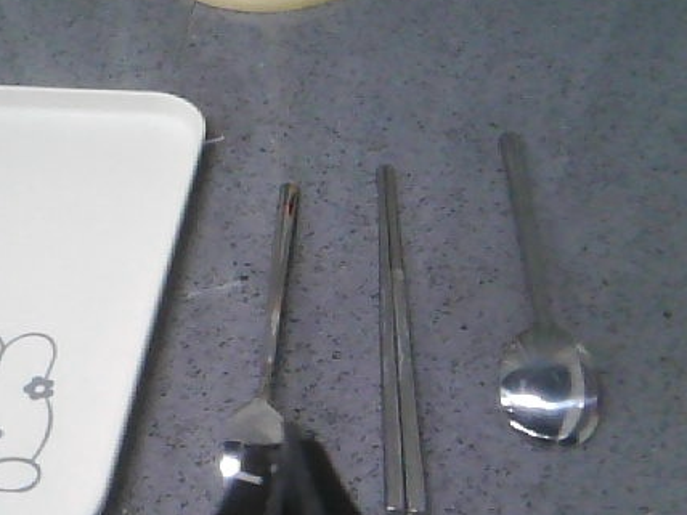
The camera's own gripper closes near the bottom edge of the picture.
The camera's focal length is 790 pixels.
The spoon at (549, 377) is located 21.6 centimeters from the end effector's fingertips.
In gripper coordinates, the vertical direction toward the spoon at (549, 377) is down.
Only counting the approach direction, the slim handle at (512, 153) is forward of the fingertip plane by 30.0 centimeters.
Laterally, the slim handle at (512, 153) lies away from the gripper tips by 11.6 centimeters right.
